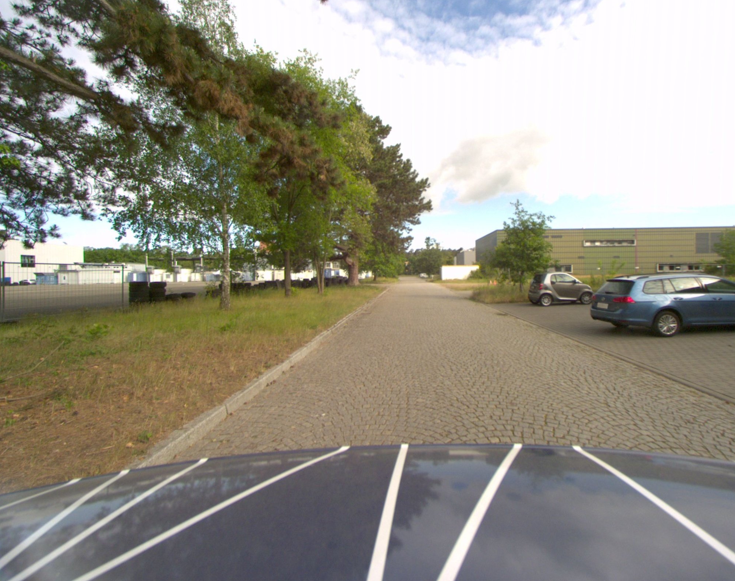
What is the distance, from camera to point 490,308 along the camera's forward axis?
15.9 meters

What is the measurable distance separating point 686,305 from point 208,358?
401 inches

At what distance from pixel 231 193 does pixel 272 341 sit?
6327mm

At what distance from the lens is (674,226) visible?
203 feet

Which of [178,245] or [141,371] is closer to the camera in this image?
[141,371]

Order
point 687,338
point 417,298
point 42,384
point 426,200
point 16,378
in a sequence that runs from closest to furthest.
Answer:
1. point 42,384
2. point 16,378
3. point 687,338
4. point 417,298
5. point 426,200

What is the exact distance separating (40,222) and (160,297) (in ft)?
19.3

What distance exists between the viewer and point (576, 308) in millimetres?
14108

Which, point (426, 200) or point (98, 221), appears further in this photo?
point (426, 200)

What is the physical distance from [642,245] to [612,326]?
250 feet

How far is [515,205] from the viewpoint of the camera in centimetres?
1832

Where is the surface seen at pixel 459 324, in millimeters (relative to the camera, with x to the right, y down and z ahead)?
(3116, 1101, 10804)

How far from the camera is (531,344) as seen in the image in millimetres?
7572

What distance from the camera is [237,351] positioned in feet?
22.1

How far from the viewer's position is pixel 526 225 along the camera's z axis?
18.1 m

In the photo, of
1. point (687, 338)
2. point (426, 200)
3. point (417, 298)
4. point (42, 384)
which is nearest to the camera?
point (42, 384)

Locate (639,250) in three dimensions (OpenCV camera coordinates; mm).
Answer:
(56845, -8324, 63170)

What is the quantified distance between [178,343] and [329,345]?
3.14 metres

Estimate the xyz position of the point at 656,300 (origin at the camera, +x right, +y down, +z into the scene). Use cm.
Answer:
(680, 25, 712)

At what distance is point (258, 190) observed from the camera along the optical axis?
22.2 feet

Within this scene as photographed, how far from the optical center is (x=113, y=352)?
641cm

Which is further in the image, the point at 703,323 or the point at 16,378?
the point at 703,323

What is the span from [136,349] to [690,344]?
11.5 meters
